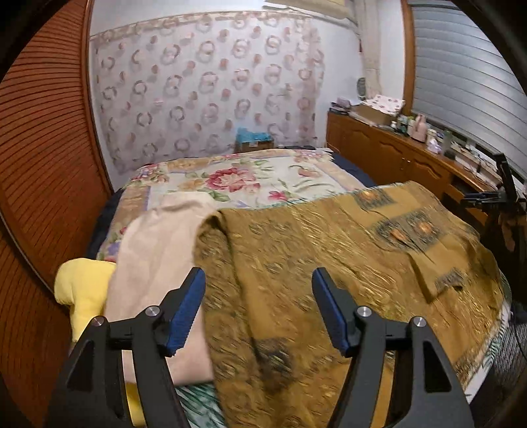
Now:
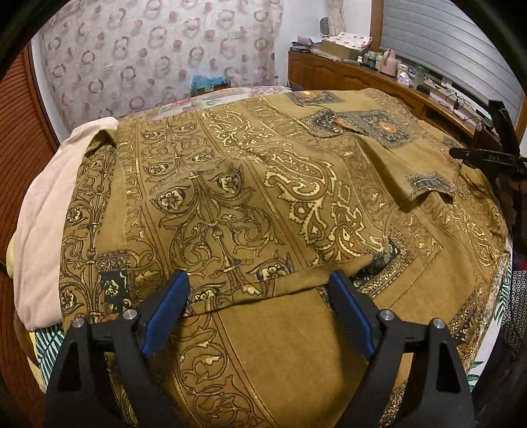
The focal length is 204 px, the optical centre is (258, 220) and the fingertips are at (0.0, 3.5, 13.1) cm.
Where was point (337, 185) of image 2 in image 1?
[396, 294]
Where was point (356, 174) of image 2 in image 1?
[405, 283]
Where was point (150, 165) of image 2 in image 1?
[268, 263]
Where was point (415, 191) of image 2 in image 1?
[437, 289]
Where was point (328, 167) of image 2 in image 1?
[393, 282]
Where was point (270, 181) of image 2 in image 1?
[362, 292]
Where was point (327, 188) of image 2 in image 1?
[391, 297]
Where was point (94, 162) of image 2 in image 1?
[213, 249]
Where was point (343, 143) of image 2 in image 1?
[401, 262]
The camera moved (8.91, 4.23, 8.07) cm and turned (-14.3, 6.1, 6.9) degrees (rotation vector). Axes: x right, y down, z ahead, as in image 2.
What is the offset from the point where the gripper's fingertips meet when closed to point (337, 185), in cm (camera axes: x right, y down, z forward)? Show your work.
Match in image 1: (396, 294)
Lens distortion: too large to triangulate
Depth by eye ≈ 14.1 cm
Right of the camera ≈ 5.8 cm
Down from the camera ≈ -2.6 cm
From the fingertips = (right, down, depth) - fingertips = (5.8, -2.6, 14.1) - (0.0, 3.5, 13.1) = (5.8, -6.1, 1.0) cm
Between the fingers? no
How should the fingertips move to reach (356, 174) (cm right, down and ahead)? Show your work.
Match in image 1: (405, 283)
Lens distortion: too large to triangulate
Depth by eye ≈ 15.5 cm
Right of the camera ≈ 8.2 cm
Down from the camera ≈ -3.9 cm
From the fingertips = (right, down, depth) - fingertips = (8.2, -3.9, 15.5) - (0.0, 3.5, 13.1) = (8.2, -7.4, 2.4) cm
Between the fingers? no
